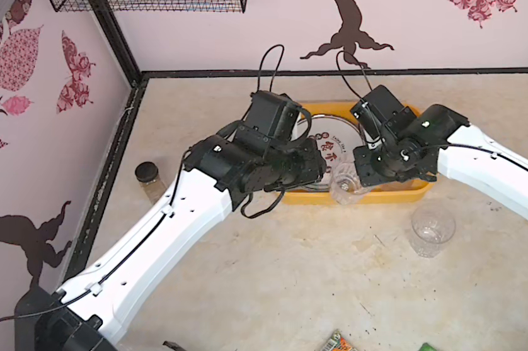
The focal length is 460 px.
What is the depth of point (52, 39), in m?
0.871
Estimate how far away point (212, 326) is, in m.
0.846
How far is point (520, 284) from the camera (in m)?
0.875
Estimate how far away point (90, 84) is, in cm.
106.3
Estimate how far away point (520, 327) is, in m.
0.832
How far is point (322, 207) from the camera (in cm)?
98.6
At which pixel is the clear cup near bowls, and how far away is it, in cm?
(431, 229), 94.4 cm
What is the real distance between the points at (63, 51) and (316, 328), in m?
0.766
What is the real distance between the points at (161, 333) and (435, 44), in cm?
92.8
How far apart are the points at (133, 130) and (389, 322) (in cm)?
74.7
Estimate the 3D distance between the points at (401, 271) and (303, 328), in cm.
21.6
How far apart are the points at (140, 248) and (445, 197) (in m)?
0.702
